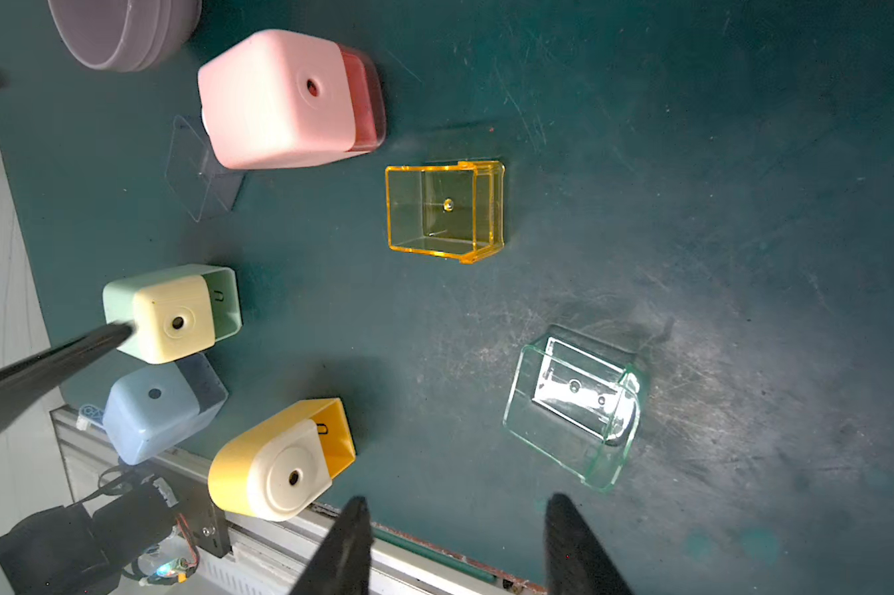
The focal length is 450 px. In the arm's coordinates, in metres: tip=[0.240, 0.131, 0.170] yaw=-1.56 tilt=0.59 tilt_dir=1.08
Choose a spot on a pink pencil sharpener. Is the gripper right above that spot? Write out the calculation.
Pink pencil sharpener: pixel (291, 93)
Going straight down, the gripper lands at: (607, 322)
Error right in the picture ≈ -0.139 m
Error up in the picture ≈ 0.105 m
Picture right, in the arm's axes = (cos(yaw), sin(yaw)) = (cos(-1.56), sin(-1.56)) = (0.011, -1.000)
Picture up, in the arm's axes = (-sin(yaw), cos(yaw)) = (1.000, 0.011)
Move = error right × picture right + error up × picture up = -0.139 × (0.011, -1.000) + 0.105 × (1.000, 0.011) = (0.103, 0.140) m
Goal = tip + move = (0.240, 0.131) + (0.103, 0.140) = (0.343, 0.271) m
Distance to move = √(0.103² + 0.140²) = 0.174 m
Lined up (within 0.02 m)? 0.174 ≥ 0.02, so no
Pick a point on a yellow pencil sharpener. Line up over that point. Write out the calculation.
Yellow pencil sharpener: pixel (442, 199)
Going straight down, the gripper lands at: (607, 322)
Error right in the picture ≈ -0.097 m
Error up in the picture ≈ 0.056 m
Picture right, in the arm's axes = (cos(yaw), sin(yaw)) = (cos(-1.56), sin(-1.56)) = (0.011, -1.000)
Picture up, in the arm's axes = (-sin(yaw), cos(yaw)) = (1.000, 0.011)
Move = error right × picture right + error up × picture up = -0.097 × (0.011, -1.000) + 0.056 × (1.000, 0.011) = (0.055, 0.098) m
Goal = tip + move = (0.240, 0.131) + (0.055, 0.098) = (0.295, 0.229) m
Distance to move = √(0.055² + 0.098²) = 0.112 m
Lined up before moving (within 0.02 m)? 0.112 ≥ 0.02, so no
